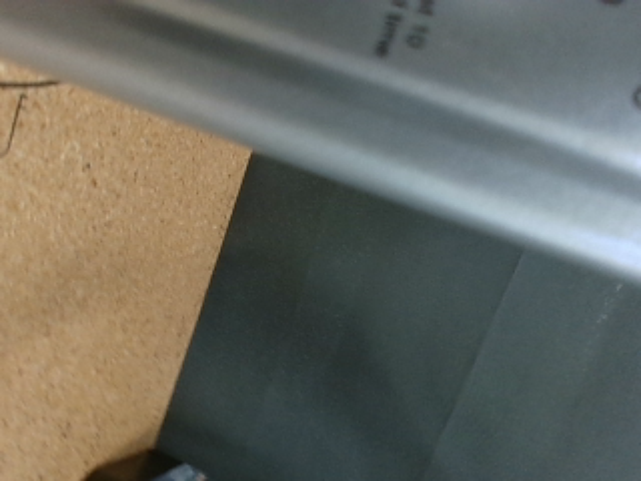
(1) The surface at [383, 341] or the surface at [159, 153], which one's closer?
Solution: the surface at [159, 153]
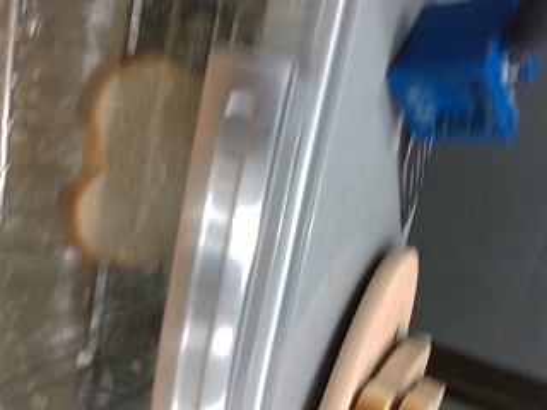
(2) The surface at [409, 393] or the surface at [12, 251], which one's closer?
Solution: the surface at [409, 393]
